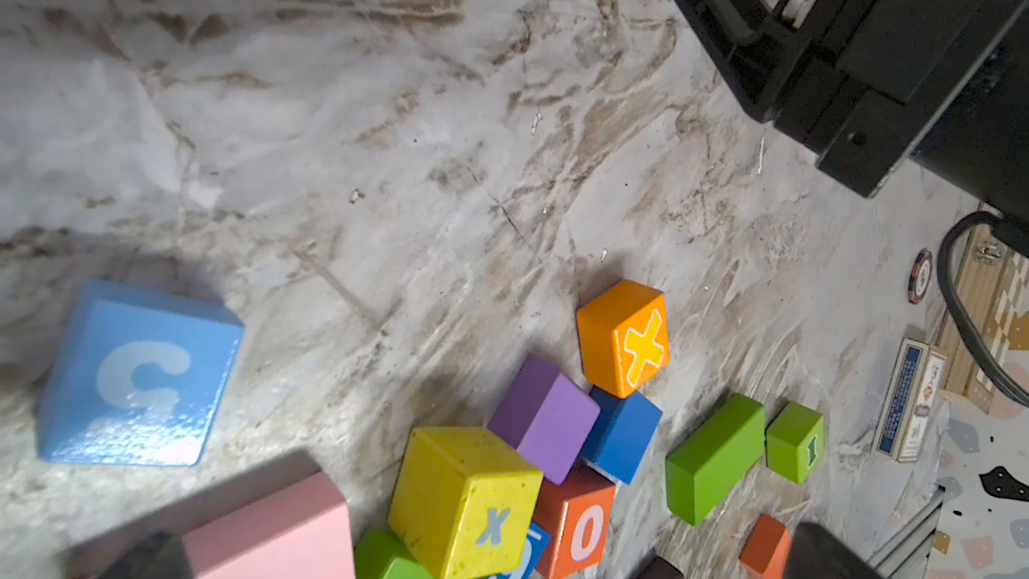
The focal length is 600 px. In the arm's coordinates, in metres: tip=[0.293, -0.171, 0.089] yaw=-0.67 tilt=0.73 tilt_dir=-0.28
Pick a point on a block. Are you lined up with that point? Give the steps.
Block: pixel (147, 355)
Where the gripper would land if it went straight down: (290, 371)
Gap right in the image: about -0.034 m
Gap up in the image: about 0.019 m
Image right, in the arm's axes = (cos(yaw), sin(yaw)) = (cos(-0.67), sin(-0.67)) = (0.784, -0.621)
Image up, in the arm's axes = (-sin(yaw), cos(yaw)) = (0.621, 0.784)
Move = gap right * image right + gap up * image up = -0.034 * (0.784, -0.621) + 0.019 * (0.621, 0.784) = (-0.015, 0.036) m
Goal = tip + move = (0.293, -0.171) + (-0.015, 0.036) = (0.278, -0.135) m
Length of the move = sqrt((-0.015)^2 + 0.036^2) = 0.039 m
Lined up (within 0.02 m)? 0.039 >= 0.02, so no
